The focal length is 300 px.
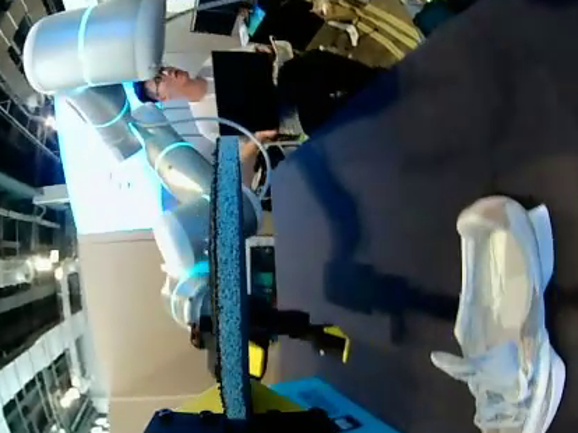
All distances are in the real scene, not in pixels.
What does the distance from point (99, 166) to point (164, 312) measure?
49.69 inches

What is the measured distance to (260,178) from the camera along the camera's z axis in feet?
5.93

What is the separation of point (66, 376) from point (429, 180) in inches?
294.20

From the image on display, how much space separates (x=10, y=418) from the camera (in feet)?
7.32

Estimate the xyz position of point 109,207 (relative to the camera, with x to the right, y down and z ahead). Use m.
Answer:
(-1.176, -0.100, 1.707)

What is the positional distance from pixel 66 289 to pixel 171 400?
4794 millimetres

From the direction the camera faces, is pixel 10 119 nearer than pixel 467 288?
No

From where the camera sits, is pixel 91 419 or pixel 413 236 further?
pixel 91 419

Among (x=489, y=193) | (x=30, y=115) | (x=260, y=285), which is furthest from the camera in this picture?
(x=30, y=115)

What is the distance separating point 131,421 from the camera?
1.82 m

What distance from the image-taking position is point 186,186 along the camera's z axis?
49.1 centimetres

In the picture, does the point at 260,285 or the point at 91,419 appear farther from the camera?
the point at 91,419

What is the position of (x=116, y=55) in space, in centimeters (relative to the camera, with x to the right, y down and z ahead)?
(-18.7, -20.1, 26.6)

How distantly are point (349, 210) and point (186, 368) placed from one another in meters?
2.26

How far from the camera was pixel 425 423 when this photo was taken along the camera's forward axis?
0.35 meters

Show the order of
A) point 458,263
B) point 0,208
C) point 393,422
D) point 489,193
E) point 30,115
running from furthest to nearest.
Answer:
point 30,115, point 0,208, point 393,422, point 458,263, point 489,193

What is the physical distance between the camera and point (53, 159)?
5.00 metres

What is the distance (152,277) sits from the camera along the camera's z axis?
2.10 metres

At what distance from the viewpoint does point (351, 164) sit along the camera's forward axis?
1.989 ft

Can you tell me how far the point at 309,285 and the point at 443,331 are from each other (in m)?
0.46

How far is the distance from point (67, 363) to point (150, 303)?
519.4cm

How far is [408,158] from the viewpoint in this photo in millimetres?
451

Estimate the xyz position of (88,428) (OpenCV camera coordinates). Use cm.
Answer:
(-432.0, 455.1, 410.4)
